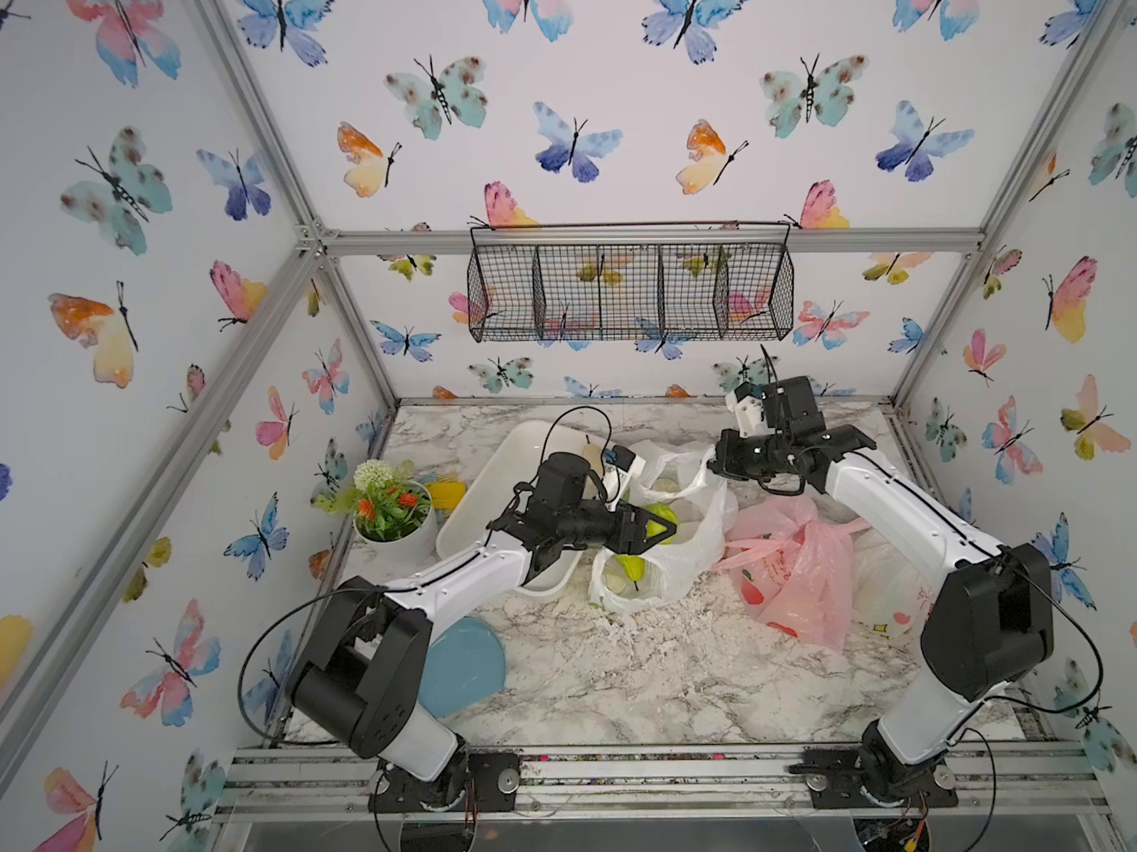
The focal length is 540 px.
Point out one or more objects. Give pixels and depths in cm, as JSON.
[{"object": "black wire mesh basket", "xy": [514, 283], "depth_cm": 99.8}, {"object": "potted plant white pot", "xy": [386, 502], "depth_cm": 85.6}, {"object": "small yellow object", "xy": [445, 495], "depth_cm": 110.2}, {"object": "blue paddle shaped board", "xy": [478, 660], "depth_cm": 86.2}]
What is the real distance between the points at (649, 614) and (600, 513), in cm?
26.5
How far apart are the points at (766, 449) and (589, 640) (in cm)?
43.0
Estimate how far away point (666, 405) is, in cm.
123.9
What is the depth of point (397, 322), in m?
1.110
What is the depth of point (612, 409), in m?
1.230
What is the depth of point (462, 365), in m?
1.202
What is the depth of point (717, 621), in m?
0.907
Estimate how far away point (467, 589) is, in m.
0.532
